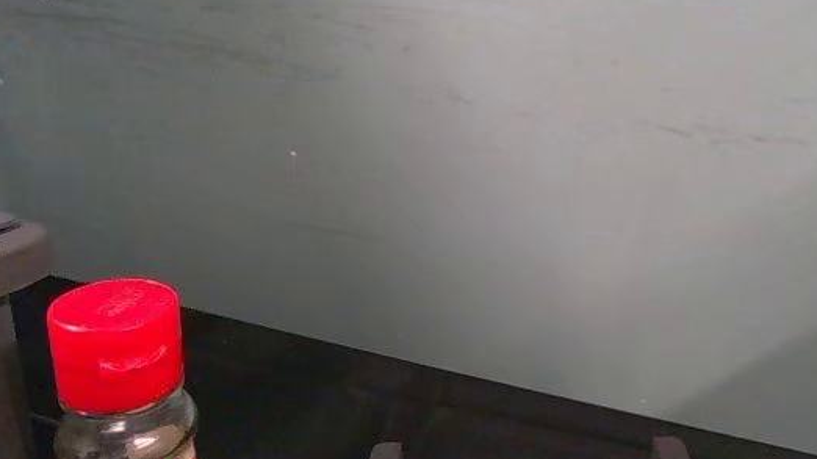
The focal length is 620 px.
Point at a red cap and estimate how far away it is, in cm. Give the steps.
Location: (115, 329)
Edges: (109, 280), (124, 411)
Span in the image = sqrt((124 - 109)^2 + (411 - 280)^2) = 132 px
Physical span ≈ 3.4 cm
Distance from the camera = focal length * physical span / span in the image = 620 * 3.4 / 132 = 16.0 cm
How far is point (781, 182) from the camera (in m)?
0.63
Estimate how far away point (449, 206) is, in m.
0.72
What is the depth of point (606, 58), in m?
0.62
